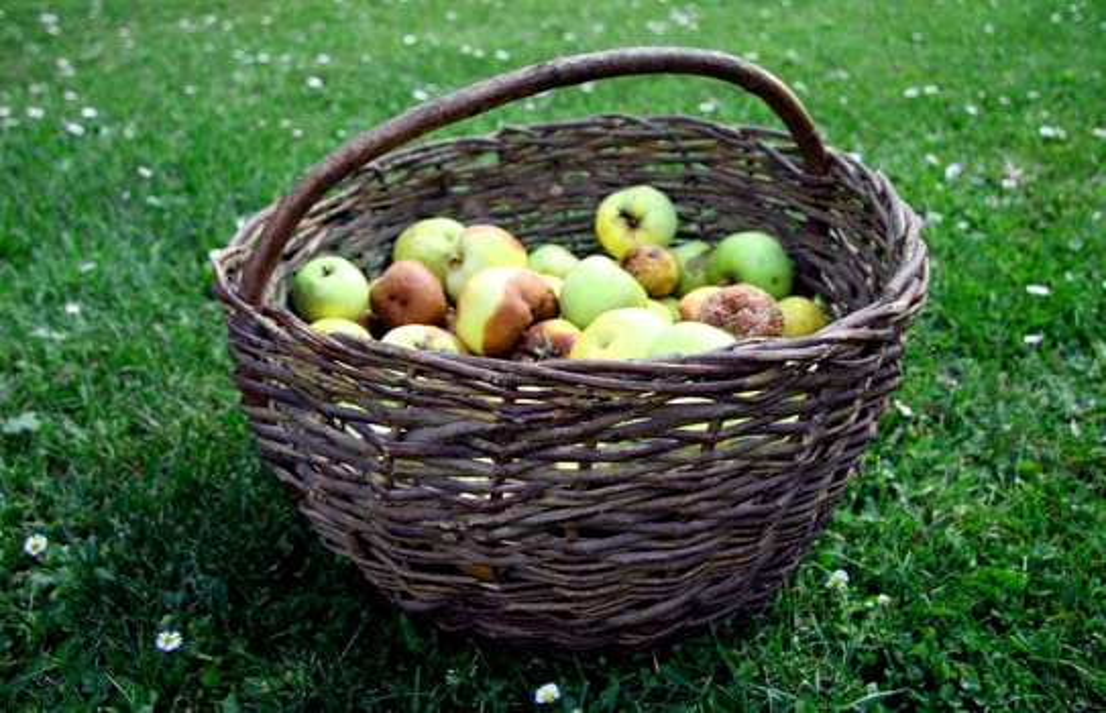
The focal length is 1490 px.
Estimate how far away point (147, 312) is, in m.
1.456
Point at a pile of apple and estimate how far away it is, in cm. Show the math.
Pixel: (561, 288)
Edge pixels: (292, 292), (813, 300)
Size in the image = sqrt((813 - 292)^2 + (300 - 292)^2) = 521 px
True size: about 40.2 cm
Distance = focal length * true size / size in the image = 1490 * 40.2 / 521 = 115.0 cm
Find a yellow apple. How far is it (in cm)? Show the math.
Pixel: (620, 335)
Edge pixels: (569, 355), (667, 322)
Size in the image = sqrt((667 - 569)^2 + (355 - 322)^2) = 103 px
True size: about 7.1 cm
Distance = focal length * true size / size in the image = 1490 * 7.1 / 103 = 102.7 cm
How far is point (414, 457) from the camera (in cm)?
89.1
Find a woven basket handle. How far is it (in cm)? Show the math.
Pixel: (512, 92)
Edge pixels: (275, 206), (760, 68)
Size in the image = sqrt((760 - 275)^2 + (206 - 68)^2) = 504 px
True size: about 32.1 cm
Distance = focal length * true size / size in the image = 1490 * 32.1 / 504 = 94.9 cm
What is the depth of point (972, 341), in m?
1.368
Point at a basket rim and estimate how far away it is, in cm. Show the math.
Pixel: (601, 369)
Edge pixels: (223, 296), (925, 290)
Size in the image = sqrt((925 - 223)^2 + (296 - 290)^2) = 702 px
True size: about 40.8 cm
Distance = focal length * true size / size in the image = 1490 * 40.8 / 702 = 86.6 cm
